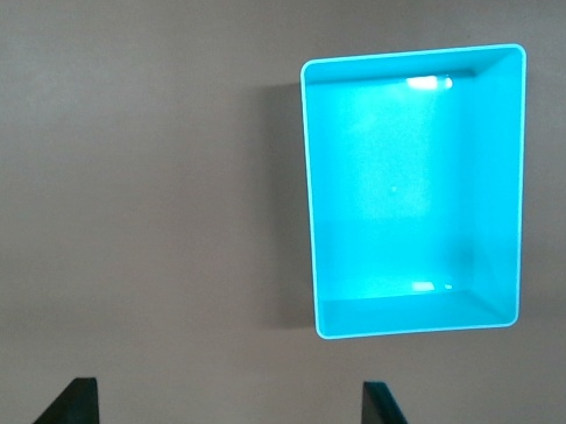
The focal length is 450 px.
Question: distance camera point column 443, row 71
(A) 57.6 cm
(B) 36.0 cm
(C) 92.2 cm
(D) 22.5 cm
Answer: A

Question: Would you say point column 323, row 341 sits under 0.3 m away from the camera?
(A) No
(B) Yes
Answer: A

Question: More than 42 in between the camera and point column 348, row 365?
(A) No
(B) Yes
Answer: A

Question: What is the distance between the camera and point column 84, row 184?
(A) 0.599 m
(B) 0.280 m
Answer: A

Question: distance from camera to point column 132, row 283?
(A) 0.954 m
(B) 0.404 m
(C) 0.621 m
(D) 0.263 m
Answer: C

